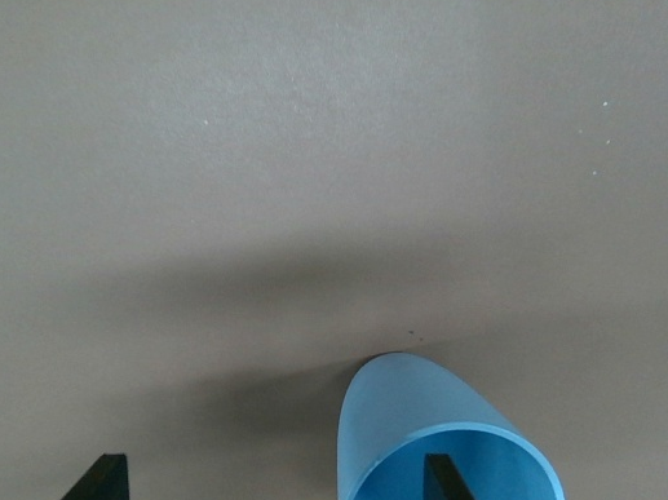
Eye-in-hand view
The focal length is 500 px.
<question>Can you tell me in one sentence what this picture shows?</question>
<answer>A blue cup sits on a plain greyish surface, with the two dark fingertips of a gripper at the bottom edge of the view.</answer>
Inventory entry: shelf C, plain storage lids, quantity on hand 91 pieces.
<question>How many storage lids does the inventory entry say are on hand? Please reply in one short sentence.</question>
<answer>The entry lists 91 pieces on hand.</answer>
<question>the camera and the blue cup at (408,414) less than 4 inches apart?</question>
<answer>no</answer>
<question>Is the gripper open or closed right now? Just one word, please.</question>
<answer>Open</answer>
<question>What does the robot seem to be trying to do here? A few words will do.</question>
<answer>Grasping a blue cup</answer>
